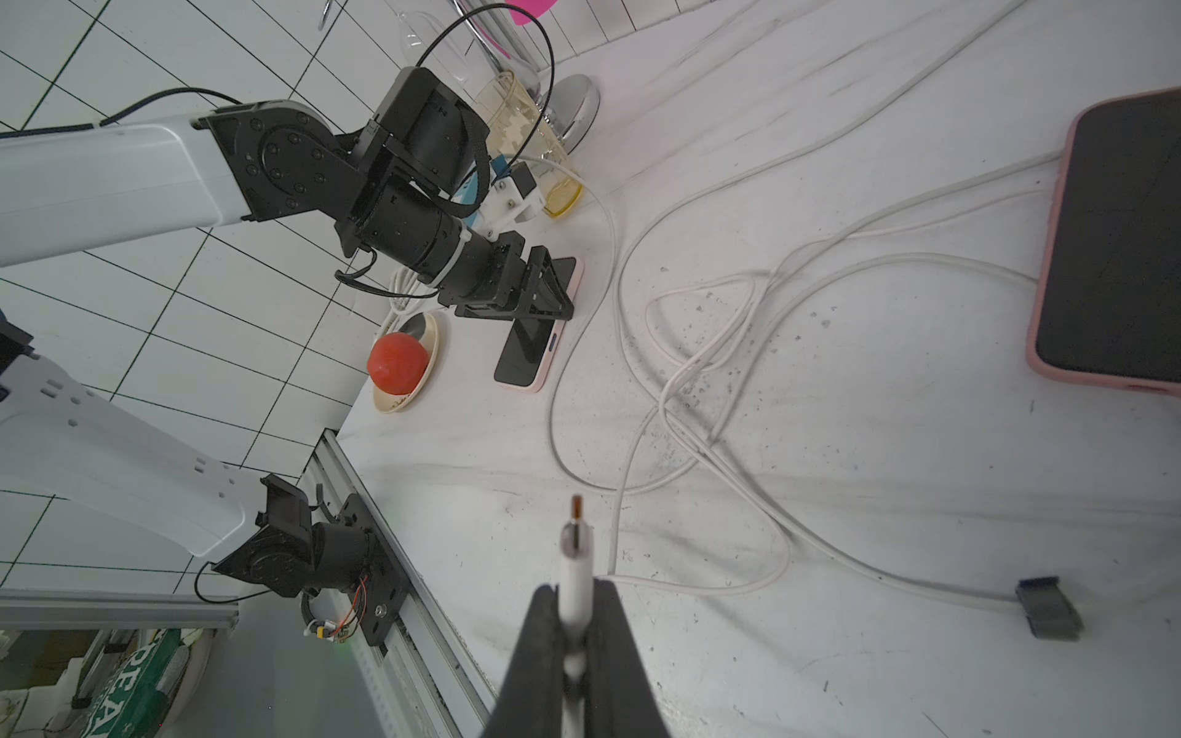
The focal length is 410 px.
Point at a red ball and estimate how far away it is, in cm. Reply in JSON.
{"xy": [400, 357], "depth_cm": 55.5}
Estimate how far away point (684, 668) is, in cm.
25.3
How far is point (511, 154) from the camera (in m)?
0.446
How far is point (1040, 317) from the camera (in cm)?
20.5
